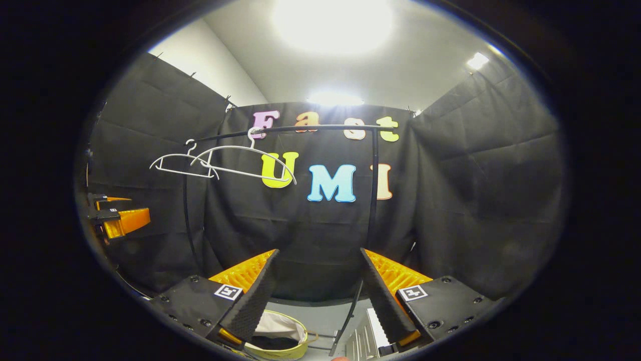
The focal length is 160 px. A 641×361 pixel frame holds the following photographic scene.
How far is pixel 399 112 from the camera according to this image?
49.32 inches

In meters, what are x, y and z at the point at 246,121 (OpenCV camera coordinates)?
(-0.737, -0.691, 1.326)

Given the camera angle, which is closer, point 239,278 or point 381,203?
point 239,278

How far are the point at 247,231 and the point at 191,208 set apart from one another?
482mm

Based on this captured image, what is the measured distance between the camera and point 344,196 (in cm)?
112.6

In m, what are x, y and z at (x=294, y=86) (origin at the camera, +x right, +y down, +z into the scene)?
(-0.520, -2.079, 2.484)

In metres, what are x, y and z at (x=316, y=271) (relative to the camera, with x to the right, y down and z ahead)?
(-0.044, 0.712, 1.012)

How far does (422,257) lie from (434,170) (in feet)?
2.172

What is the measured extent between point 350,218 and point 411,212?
0.462 meters

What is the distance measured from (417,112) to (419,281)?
1.689 meters

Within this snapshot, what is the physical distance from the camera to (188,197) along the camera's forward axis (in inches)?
33.75

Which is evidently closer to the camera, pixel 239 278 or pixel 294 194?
pixel 239 278

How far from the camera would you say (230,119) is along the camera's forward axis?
1330 mm

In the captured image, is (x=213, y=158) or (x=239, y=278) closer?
(x=239, y=278)

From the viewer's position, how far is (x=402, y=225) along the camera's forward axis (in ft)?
3.433

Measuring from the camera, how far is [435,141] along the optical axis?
0.852 m

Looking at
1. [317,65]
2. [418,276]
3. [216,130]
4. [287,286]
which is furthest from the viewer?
[317,65]

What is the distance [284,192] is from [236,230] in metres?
0.509

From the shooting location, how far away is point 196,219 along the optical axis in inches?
36.01

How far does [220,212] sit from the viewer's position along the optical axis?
1064 mm

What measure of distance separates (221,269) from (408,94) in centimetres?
388.0

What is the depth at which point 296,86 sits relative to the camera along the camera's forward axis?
97.66 inches

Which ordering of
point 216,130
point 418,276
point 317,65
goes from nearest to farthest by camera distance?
point 418,276
point 216,130
point 317,65
